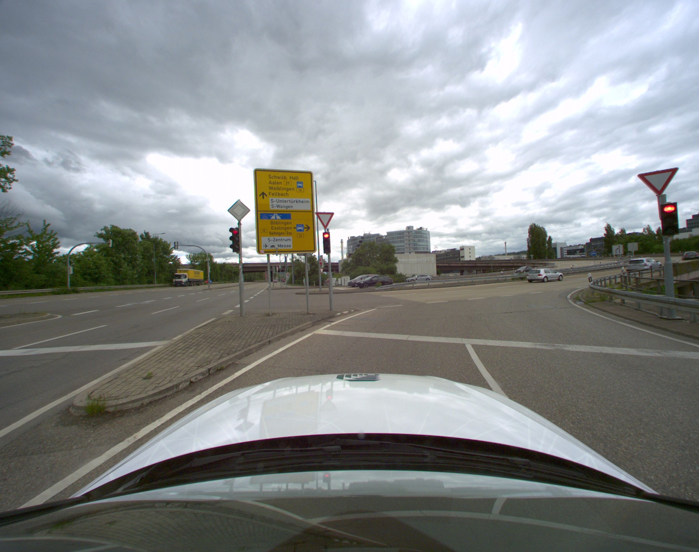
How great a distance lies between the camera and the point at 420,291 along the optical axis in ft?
74.8

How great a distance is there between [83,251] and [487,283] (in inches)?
2104

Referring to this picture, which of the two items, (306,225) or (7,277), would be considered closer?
(306,225)

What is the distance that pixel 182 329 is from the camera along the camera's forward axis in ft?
25.7

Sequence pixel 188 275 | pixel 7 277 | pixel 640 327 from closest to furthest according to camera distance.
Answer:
pixel 640 327
pixel 7 277
pixel 188 275

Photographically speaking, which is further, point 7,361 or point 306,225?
point 306,225

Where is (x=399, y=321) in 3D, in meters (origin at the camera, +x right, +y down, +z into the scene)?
(1.47, 1.49, 8.48)

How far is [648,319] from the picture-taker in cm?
753

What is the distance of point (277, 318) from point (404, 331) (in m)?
4.72

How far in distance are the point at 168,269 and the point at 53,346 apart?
223ft

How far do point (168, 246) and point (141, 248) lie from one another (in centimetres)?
1038

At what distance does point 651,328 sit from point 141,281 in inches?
2546

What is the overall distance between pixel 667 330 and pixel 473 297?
9.91m

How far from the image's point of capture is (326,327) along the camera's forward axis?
7.53 m

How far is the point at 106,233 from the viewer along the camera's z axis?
40.8 metres

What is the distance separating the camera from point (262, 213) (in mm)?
9997

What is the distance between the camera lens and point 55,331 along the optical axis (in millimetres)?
7923

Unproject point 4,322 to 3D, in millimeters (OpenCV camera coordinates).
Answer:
(-12166, 1636, 9087)

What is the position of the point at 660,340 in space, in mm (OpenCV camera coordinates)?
(6619, 1405, 5651)

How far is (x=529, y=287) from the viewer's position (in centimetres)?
2198

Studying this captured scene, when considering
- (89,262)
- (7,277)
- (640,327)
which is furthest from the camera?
(89,262)

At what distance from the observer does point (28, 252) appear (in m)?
25.9

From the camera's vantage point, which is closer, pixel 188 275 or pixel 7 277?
pixel 7 277
